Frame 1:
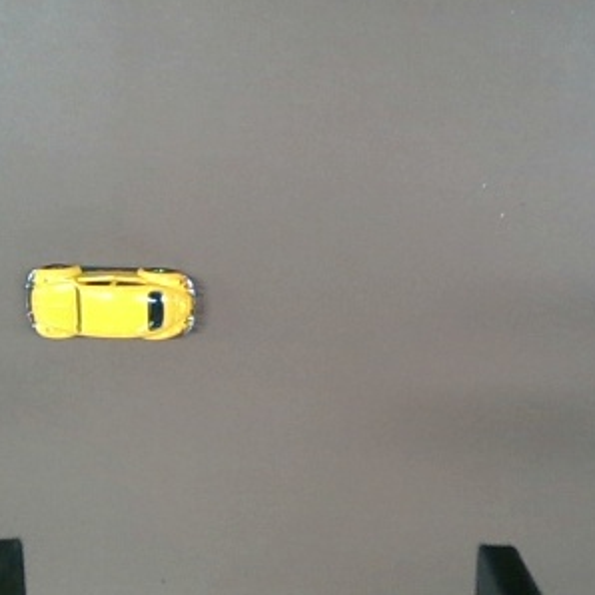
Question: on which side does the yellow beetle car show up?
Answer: left

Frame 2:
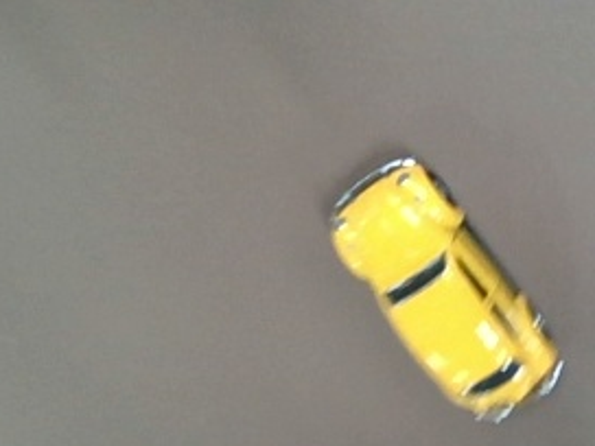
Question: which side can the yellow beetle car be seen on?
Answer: right

